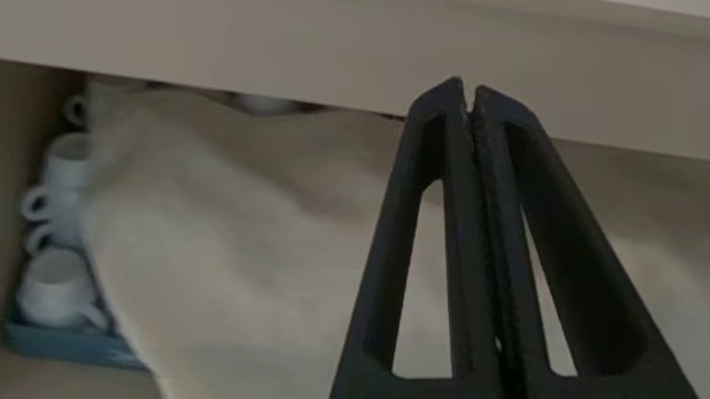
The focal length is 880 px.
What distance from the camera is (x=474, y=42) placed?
0.550 meters

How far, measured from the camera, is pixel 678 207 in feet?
2.754

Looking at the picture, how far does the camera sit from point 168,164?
84.6 cm

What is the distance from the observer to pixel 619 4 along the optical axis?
0.524 m

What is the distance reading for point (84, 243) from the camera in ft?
2.965

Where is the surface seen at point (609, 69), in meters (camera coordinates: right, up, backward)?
(0.162, 0.084, -0.554)

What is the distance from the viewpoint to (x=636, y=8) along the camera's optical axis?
0.524 metres

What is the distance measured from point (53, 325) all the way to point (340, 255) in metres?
0.293

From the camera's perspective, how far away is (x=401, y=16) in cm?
54.4

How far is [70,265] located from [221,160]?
183mm

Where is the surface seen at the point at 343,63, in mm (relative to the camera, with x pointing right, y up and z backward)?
(-6, 88, -570)

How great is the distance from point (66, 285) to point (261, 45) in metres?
0.415

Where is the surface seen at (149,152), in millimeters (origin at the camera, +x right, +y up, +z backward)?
(-193, 47, -852)

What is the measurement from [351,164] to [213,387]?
24.2 centimetres

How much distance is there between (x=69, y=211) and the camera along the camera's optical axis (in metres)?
0.884

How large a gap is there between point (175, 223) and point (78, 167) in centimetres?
12.1

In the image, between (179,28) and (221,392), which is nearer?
(179,28)

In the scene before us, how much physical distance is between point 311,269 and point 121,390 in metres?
0.221

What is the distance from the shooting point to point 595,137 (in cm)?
59.1

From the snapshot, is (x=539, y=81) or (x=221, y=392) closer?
(x=539, y=81)
